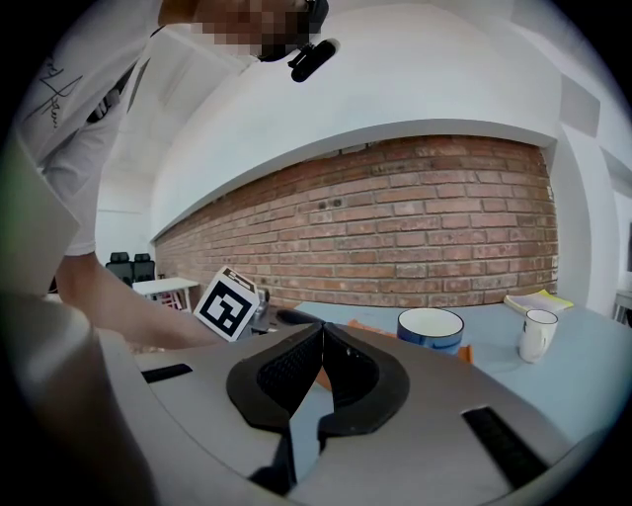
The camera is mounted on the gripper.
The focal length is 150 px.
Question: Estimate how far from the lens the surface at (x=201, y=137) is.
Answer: The surface at (x=201, y=137) is at a depth of 812 mm.

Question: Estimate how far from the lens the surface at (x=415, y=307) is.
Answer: The surface at (x=415, y=307) is at a depth of 498 mm.

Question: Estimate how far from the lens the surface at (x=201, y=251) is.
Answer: The surface at (x=201, y=251) is at a depth of 1131 mm.

